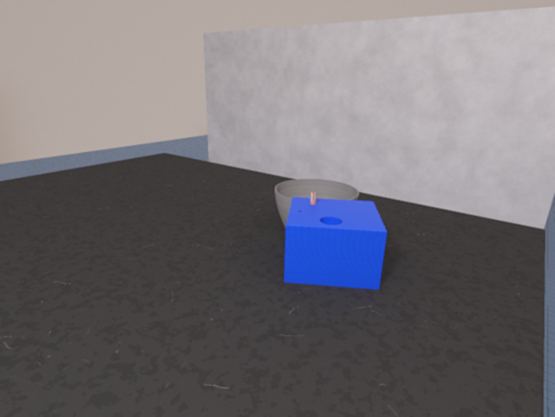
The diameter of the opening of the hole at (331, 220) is 1 inch.
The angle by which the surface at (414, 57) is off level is 90°.
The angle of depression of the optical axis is 20°.
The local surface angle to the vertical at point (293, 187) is 8°.
